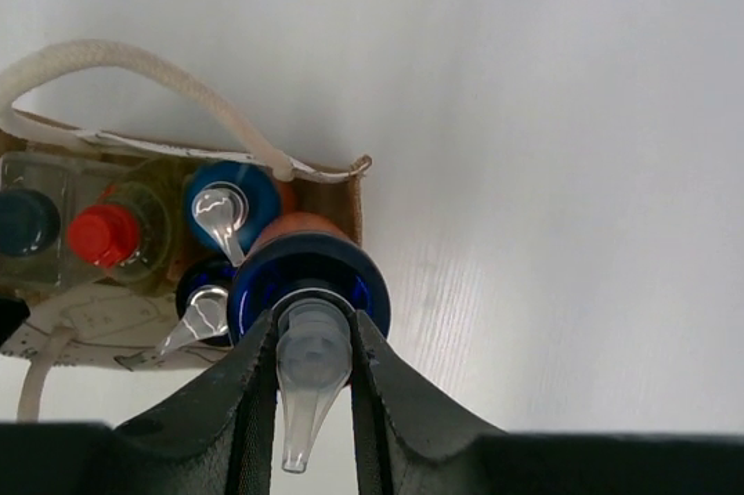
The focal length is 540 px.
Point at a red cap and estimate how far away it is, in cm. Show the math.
Location: (104, 231)
Opposite edges: (68, 235), (138, 235)
Size in the image = 138 - 68 = 70 px
Actual size: about 3.2 cm
Depth = focal length * actual size / size in the image = 540 * 3.2 / 70 = 24.7 cm
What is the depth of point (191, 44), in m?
0.441
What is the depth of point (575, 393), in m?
0.466
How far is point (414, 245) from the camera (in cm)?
45.5
